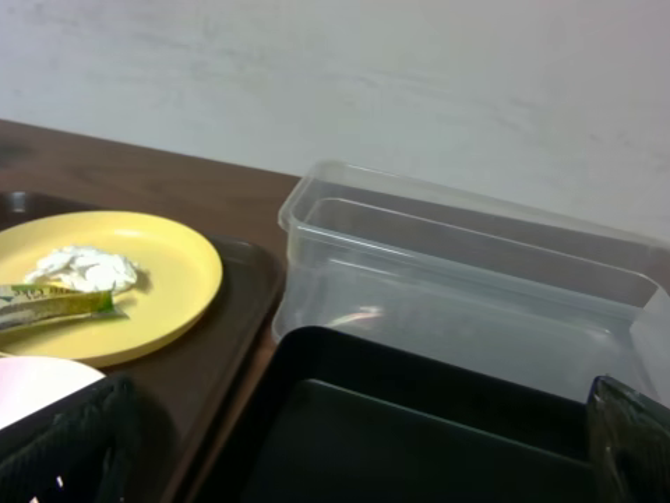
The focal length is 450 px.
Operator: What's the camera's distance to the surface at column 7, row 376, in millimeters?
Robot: around 235 millimeters
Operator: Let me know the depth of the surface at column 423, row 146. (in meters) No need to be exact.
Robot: around 0.58 meters
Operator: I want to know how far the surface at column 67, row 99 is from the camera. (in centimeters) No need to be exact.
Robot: around 60 centimeters
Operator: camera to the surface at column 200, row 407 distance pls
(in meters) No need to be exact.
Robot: around 0.28 meters
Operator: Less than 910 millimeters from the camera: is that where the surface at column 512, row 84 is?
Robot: yep
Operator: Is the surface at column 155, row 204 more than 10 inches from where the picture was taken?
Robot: yep
